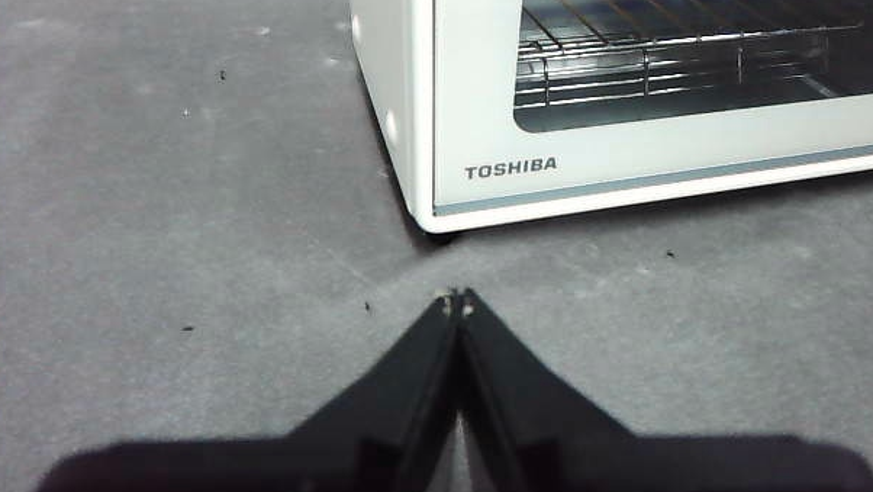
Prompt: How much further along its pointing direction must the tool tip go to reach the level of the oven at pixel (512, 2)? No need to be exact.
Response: Still 0.14 m.

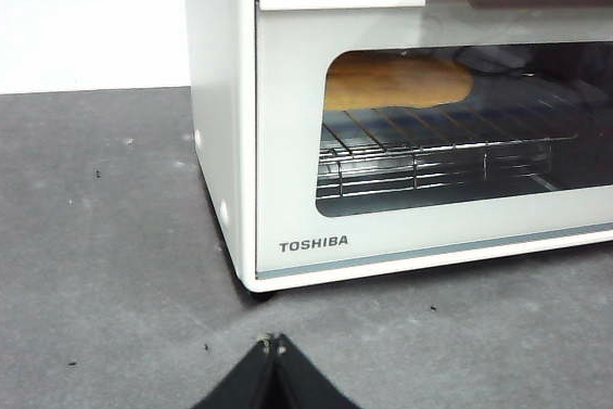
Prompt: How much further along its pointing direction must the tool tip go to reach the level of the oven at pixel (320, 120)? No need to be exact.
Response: Still 0.14 m.

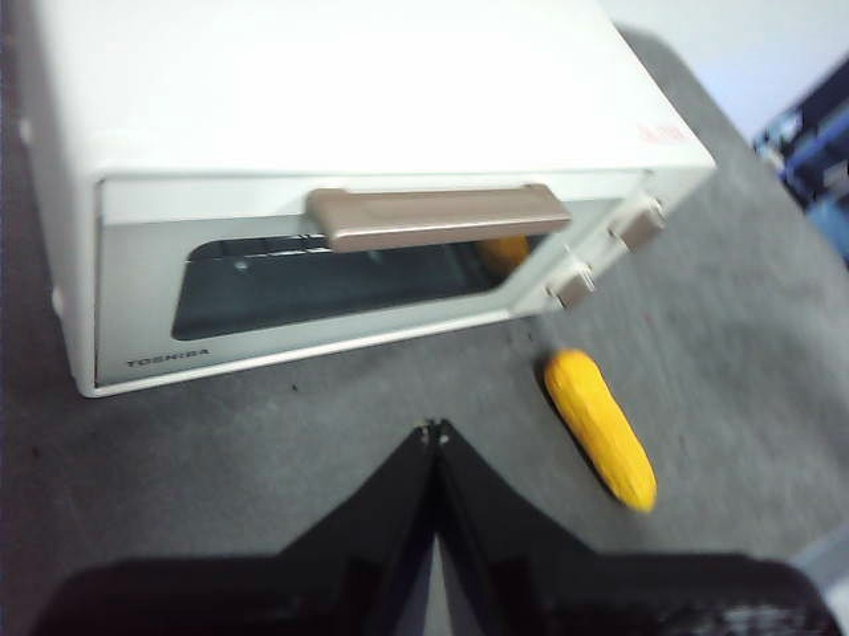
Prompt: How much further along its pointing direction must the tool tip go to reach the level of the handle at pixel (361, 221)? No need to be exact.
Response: Still 0.14 m.

